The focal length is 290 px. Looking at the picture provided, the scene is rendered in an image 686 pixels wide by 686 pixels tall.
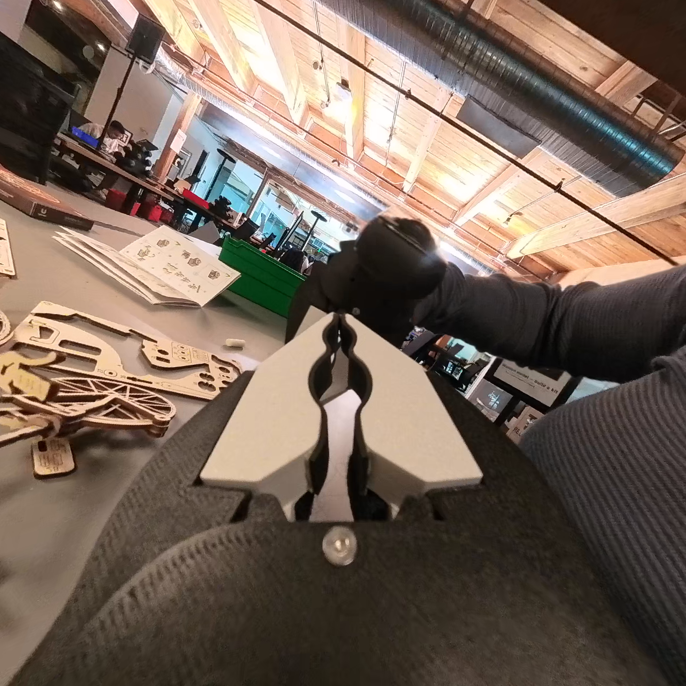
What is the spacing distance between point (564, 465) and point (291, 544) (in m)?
0.241

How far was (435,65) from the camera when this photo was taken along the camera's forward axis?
2222 mm

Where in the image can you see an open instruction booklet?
[157,268]

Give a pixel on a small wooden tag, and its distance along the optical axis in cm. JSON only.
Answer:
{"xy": [52, 455], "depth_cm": 13.2}

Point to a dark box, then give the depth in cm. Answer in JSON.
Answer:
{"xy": [39, 207], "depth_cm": 39.6}

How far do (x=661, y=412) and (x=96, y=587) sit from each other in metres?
0.290

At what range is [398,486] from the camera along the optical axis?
0.068m

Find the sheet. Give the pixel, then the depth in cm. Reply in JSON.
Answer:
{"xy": [106, 357], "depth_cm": 21.3}

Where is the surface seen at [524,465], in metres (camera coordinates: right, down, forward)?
(0.042, 0.028, 0.067)

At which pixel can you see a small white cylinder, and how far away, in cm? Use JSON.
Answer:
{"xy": [233, 342], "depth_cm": 36.5}

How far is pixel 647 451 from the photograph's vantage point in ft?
0.582

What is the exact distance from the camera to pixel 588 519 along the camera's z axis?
0.170 metres

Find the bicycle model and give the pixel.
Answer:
[77,404]

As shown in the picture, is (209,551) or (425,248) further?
(425,248)

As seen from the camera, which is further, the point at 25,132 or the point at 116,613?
the point at 25,132

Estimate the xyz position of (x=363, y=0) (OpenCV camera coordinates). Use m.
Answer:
(0.153, -2.409, 2.091)

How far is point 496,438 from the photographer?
73 millimetres

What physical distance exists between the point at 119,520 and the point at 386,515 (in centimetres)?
18.1

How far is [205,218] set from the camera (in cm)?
488.7

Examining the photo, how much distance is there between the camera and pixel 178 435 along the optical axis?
75mm

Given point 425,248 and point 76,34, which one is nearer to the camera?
point 425,248

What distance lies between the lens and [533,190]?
4.216 meters

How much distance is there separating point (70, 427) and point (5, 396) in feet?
0.089
